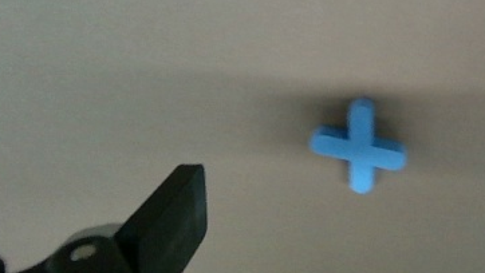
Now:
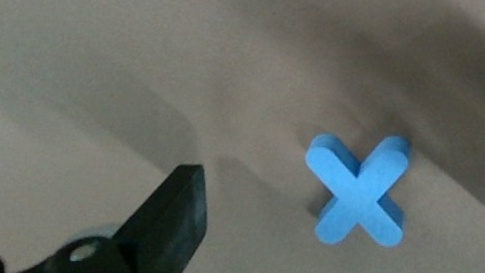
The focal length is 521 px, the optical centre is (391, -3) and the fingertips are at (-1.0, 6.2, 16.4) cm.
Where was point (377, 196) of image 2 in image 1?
[370, 142]
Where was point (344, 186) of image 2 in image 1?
[346, 150]
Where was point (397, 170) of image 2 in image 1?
[370, 118]
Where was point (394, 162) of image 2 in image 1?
[365, 114]
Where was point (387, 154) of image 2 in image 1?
[357, 112]
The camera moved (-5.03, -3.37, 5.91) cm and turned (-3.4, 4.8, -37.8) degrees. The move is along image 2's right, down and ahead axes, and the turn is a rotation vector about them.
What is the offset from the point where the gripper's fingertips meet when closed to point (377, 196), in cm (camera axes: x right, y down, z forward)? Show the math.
Match in image 1: (370, 142)
Lens distortion: small
With the camera's turn undone = (370, 142) rotated by (3.4, -4.8, 37.8) degrees = (255, 56)
Disparity in y = 56 - 196 = -140 px
Pixels from centre = 56 - (-3) = 59 px
Depth = (focal length × move down - pixels from centre × move ahead) / disparity = (521 × (-3.37) - 59 × 5.91) / (-140) = (-1755.77 - 348.69) / (-140) = -2104.46 / (-140) = 15.0 cm
Right of the camera = (x - centre x) × depth / focal length = (377 - 391) × 15.0 / 521 = -0.4 cm
Down from the camera = (y - centre y) × depth / focal length = (196 - (-3)) × 15.0 / 521 = 5.7 cm
Offset = (right, down, depth) - fingertips = (-0.4, 5.7, 15.0) - (-1.0, 6.2, 16.4) = (0.6, -0.5, -1.4) cm
Would the fingertips close on that exact spot? yes
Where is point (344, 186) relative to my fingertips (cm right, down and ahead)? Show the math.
Match in image 1: (346, 150)
Lens distortion: small
With the camera's turn undone = (346, 150) rotated by (3.4, -4.8, 37.8) degrees = (230, 48)
Disparity in y = 48 - 186 = -138 px
Pixels from centre = 48 - (-3) = 51 px
Depth = (focal length × move down - pixels from centre × move ahead) / disparity = (521 × (-3.37) - 51 × 5.91) / (-138) = (-1755.77 - 301.41) / (-138) = -2057.18 / (-138) = 14.9 cm
Right of the camera = (x - centre x) × depth / focal length = (344 - 391) × 14.9 / 521 = -1.3 cm
Down from the camera = (y - centre y) × depth / focal length = (186 - (-3)) × 14.9 / 521 = 5.4 cm
Offset = (right, down, depth) - fingertips = (-1.3, 5.4, 14.9) - (-1.0, 6.2, 16.4) = (-0.3, -0.8, -1.5) cm
Would the fingertips close on that exact spot? yes
